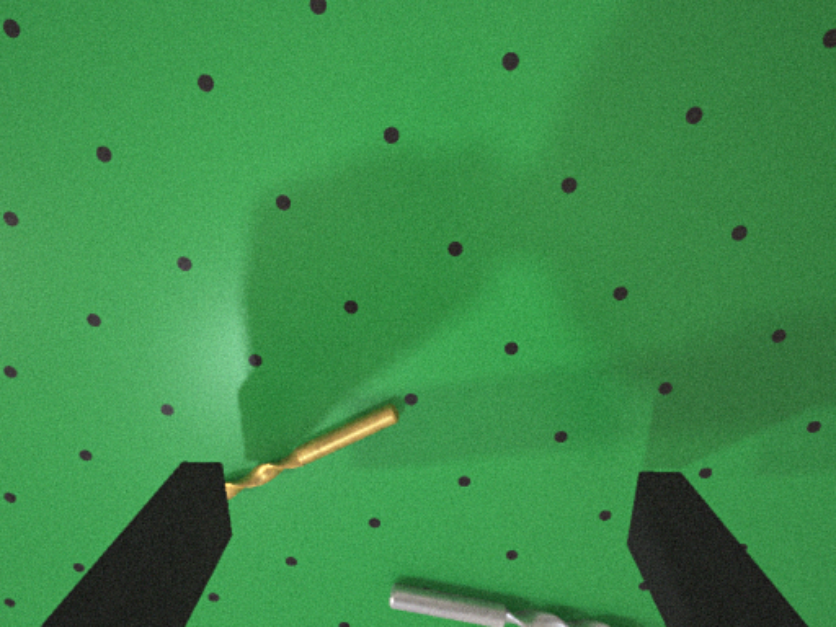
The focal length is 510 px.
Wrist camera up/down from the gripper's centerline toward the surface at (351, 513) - down
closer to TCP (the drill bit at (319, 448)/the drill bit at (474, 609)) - the drill bit at (319, 448)
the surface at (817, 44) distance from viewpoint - 0.104m
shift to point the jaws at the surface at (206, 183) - left by 0.051m, up by 0.071m
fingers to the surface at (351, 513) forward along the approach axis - 0.020m
